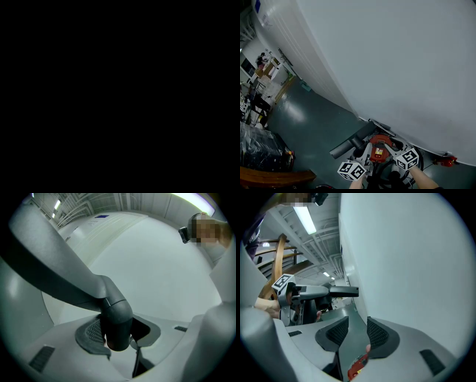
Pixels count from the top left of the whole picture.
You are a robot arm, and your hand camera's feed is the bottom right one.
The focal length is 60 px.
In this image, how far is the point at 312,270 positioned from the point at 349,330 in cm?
379.9

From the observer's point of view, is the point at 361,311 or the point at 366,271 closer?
the point at 366,271

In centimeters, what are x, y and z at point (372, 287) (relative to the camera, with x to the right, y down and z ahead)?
(10.6, -0.5, 37.7)

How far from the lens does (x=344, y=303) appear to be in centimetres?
376.2

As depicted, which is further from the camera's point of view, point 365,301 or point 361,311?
point 361,311

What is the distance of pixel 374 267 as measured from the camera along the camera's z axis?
0.292 metres

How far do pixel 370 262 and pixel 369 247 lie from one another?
0.285 feet

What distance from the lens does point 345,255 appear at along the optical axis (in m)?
0.926

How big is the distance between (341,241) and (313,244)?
0.902m

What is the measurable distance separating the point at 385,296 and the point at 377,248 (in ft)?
0.783

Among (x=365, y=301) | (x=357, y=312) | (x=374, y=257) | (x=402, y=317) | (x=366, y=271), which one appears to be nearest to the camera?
(x=402, y=317)

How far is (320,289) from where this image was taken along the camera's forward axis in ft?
0.422

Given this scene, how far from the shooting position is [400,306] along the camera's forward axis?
0.608 feet

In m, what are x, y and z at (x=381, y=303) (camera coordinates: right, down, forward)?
(0.148, 0.093, 0.318)

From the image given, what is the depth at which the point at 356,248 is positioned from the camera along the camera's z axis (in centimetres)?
44.0

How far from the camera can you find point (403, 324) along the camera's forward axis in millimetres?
177

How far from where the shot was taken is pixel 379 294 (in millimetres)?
325
